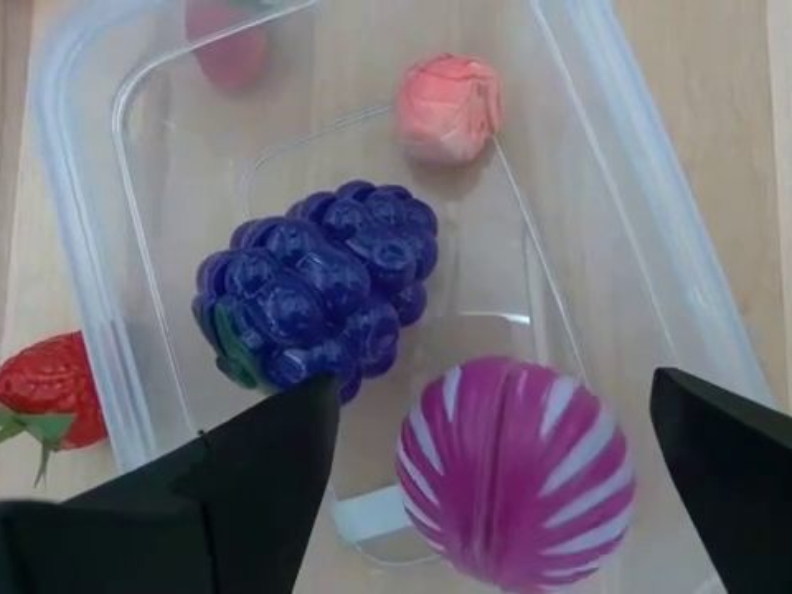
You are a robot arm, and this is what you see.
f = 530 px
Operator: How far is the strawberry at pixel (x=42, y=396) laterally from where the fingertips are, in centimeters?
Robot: Roughly 10.9 cm to the left for the strawberry at pixel (x=42, y=396).
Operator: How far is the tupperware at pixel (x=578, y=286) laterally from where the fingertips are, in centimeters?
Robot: Roughly 2.9 cm to the right for the tupperware at pixel (x=578, y=286).
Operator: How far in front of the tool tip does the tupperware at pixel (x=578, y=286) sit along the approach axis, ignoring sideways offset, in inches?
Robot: Approximately 2.0 in.
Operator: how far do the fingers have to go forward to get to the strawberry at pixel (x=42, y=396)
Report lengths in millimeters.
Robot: Approx. 17 mm.
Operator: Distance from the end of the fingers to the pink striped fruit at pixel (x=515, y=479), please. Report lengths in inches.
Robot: About 0.7 in from the pink striped fruit at pixel (x=515, y=479).
